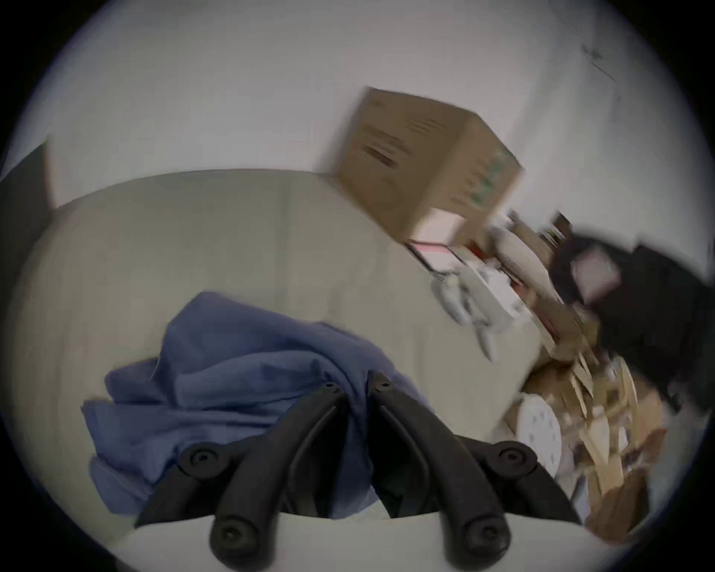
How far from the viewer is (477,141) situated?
0.461 meters

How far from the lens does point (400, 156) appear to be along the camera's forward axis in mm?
627

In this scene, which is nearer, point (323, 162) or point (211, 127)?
point (211, 127)

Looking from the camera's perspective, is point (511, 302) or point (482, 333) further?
point (511, 302)

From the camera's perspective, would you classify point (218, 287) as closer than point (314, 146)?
Yes

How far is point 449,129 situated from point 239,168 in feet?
2.704

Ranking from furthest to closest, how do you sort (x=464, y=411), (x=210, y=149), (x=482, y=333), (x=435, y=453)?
(x=210, y=149) → (x=482, y=333) → (x=464, y=411) → (x=435, y=453)

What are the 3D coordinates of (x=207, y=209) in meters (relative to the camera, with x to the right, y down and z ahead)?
(-0.428, -0.220, 0.480)

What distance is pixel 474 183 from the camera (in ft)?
1.989

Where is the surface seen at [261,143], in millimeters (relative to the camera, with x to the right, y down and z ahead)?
(-406, -606, 702)

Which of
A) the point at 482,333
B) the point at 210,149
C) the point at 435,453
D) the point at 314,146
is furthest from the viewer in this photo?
the point at 314,146

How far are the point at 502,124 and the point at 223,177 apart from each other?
201.2cm

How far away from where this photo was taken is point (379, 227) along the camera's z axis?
731 millimetres

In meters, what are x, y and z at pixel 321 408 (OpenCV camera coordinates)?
(-0.014, 0.048, 0.075)

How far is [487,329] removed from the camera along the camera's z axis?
52.2 centimetres

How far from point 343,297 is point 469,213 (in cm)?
64.2

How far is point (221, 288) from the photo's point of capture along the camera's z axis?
342 mm

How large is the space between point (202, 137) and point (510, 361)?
1330 mm

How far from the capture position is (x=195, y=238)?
396 mm

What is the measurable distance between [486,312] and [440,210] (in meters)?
0.363

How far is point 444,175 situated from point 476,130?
17.7cm

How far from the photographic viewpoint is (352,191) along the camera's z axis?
87.2cm

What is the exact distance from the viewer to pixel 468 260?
83.7 cm
